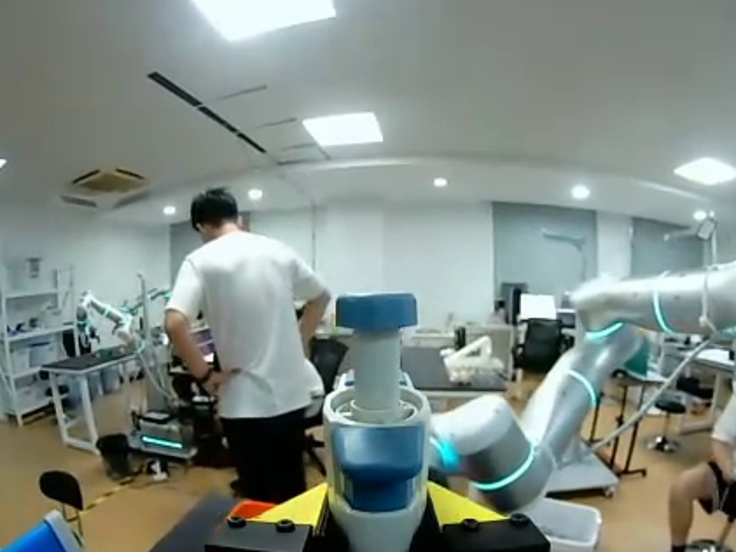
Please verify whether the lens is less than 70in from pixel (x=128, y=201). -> No
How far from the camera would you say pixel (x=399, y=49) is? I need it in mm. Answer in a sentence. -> Pixel (x=399, y=49) sits 1898mm from the camera.
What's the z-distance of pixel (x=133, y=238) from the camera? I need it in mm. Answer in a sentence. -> The z-distance from the camera to pixel (x=133, y=238) is 5182mm.
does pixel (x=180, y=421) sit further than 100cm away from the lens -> Yes
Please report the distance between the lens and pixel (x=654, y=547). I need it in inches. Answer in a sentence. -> Along the camera's viewing axis, pixel (x=654, y=547) is 42.2in out.
